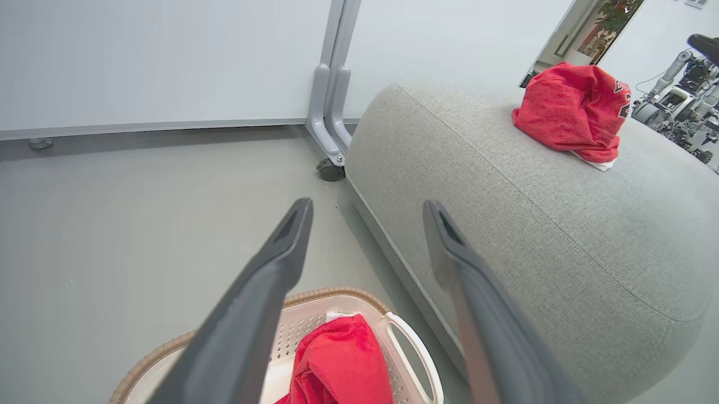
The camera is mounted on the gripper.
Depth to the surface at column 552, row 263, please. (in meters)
0.287 m
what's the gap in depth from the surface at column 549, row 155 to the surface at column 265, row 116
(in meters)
0.359 m
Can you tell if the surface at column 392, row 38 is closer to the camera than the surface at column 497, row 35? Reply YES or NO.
YES
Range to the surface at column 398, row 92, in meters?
0.479 m
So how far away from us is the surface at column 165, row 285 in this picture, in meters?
0.435 m
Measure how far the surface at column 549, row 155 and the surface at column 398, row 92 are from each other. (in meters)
0.252 m
